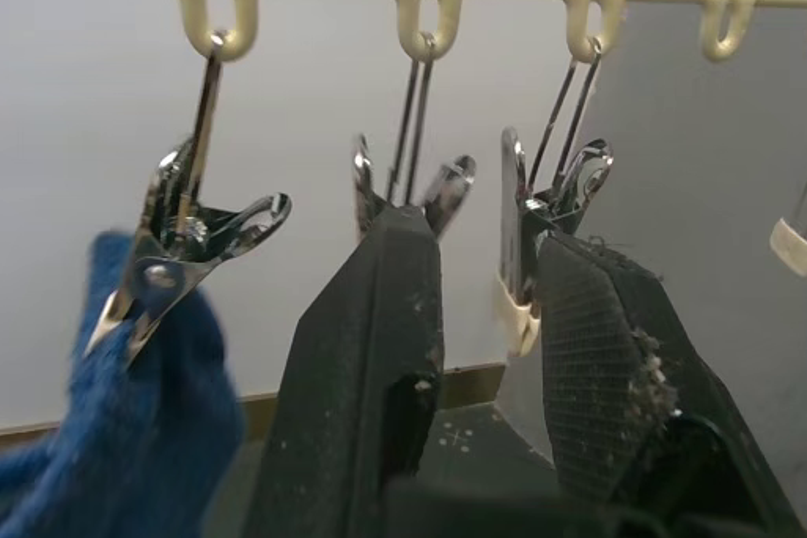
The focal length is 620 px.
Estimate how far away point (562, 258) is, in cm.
9.6
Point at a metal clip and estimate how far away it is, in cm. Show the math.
Location: (180, 257)
Edges: (149, 192), (261, 241)
Size in pixels = sqrt((261 - 149)^2 + (241 - 192)^2) = 122 px
True size ≈ 2.6 cm
Depth = focal length * true size / size in pixels = 620 * 2.6 / 122 = 13.2 cm
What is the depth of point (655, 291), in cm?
7.9
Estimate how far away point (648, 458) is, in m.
0.065
